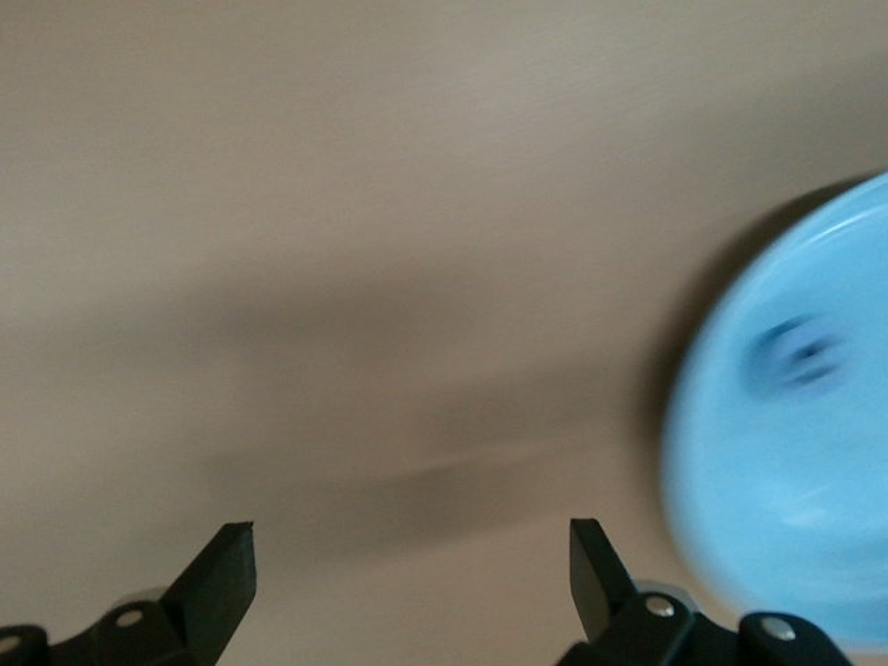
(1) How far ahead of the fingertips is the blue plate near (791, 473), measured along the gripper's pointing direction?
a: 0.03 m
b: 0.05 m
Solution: b
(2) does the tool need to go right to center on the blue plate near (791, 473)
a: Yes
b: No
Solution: a
